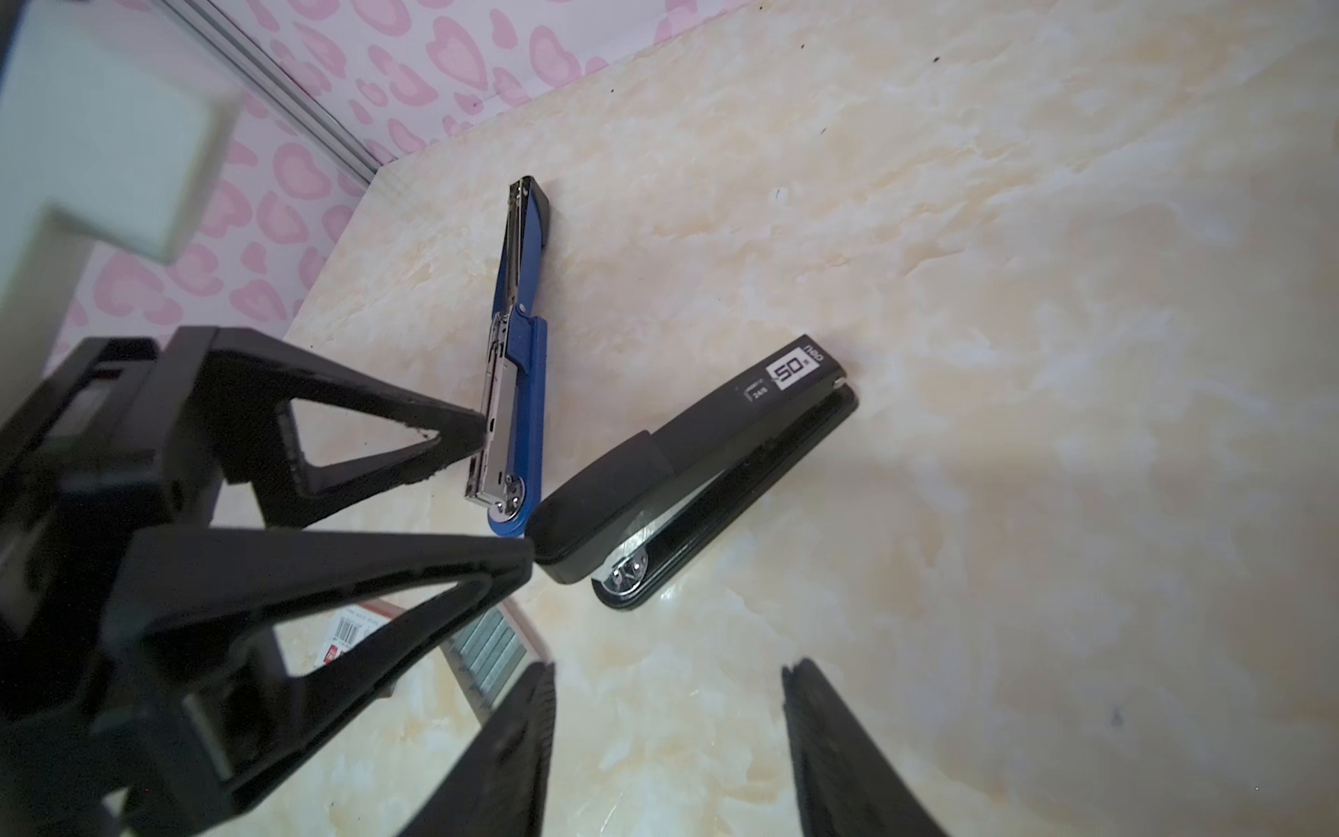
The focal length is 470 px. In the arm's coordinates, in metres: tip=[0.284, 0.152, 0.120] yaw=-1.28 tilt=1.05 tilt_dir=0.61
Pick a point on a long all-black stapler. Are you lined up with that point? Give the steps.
Long all-black stapler: at (634, 515)
Where the gripper would land if lowered vertically: (800, 690)
Error right in the image ≈ -0.042 m
Error up in the image ≈ 0.056 m
Image right, in the arm's axes = (cos(yaw), sin(yaw)) = (cos(-1.28), sin(-1.28)) = (0.287, -0.958)
Image up, in the arm's axes = (-sin(yaw), cos(yaw)) = (0.958, 0.287)
Move = error right × image right + error up × image up = -0.042 × (0.287, -0.958) + 0.056 × (0.958, 0.287) = (0.042, 0.056) m
New position = tip + move = (0.284, 0.152) + (0.042, 0.056) = (0.326, 0.208) m
Length of the move = √(0.042² + 0.056²) = 0.070 m
Lined up (within 0.02 m)? 0.070 ≥ 0.02, so no
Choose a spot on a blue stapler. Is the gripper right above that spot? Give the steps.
Blue stapler: at (504, 466)
Where the gripper would land if lowered vertically: (800, 690)
Error right in the image ≈ -0.155 m
Error up in the image ≈ 0.112 m
Image right, in the arm's axes = (cos(yaw), sin(yaw)) = (cos(-1.28), sin(-1.28)) = (0.287, -0.958)
Image up, in the arm's axes = (-sin(yaw), cos(yaw)) = (0.958, 0.287)
Move = error right × image right + error up × image up = -0.155 × (0.287, -0.958) + 0.112 × (0.958, 0.287) = (0.063, 0.181) m
New position = tip + move = (0.284, 0.152) + (0.063, 0.181) = (0.347, 0.333) m
Length of the move = √(0.063² + 0.181²) = 0.192 m
Lined up (within 0.02 m)? 0.192 ≥ 0.02, so no
